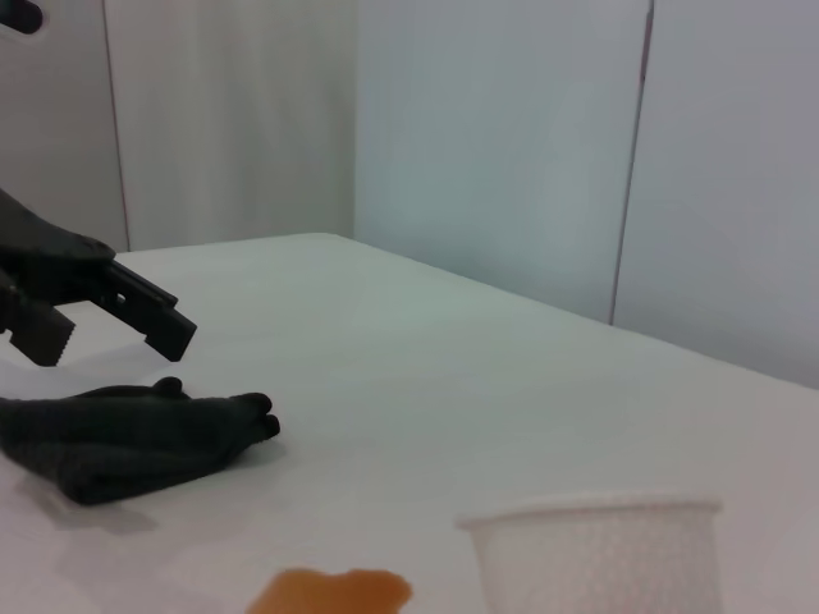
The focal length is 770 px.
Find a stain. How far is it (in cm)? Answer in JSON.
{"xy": [297, 591], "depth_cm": 28.0}
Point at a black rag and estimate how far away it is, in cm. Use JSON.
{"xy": [118, 441], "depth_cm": 35.0}
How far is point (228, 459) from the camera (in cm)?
35.8
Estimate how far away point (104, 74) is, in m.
1.645
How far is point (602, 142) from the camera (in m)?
0.605
